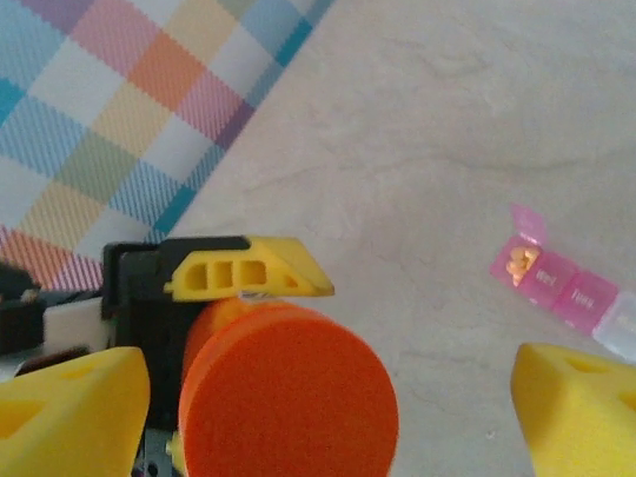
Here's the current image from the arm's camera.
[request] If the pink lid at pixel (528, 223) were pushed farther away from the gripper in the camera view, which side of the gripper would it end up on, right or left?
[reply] right
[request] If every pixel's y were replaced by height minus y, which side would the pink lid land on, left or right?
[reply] right
